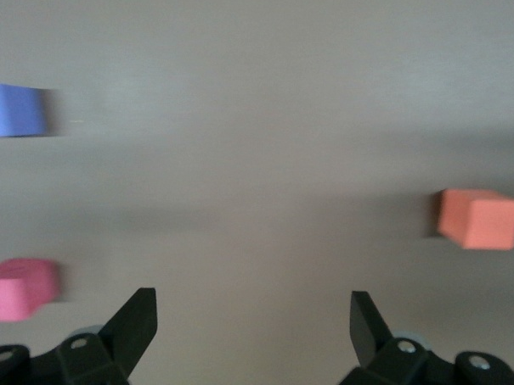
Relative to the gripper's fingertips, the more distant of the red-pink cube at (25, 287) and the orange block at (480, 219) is the red-pink cube.
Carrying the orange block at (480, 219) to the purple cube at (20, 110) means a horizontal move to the left in the frame.
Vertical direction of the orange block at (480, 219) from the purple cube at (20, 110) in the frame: down
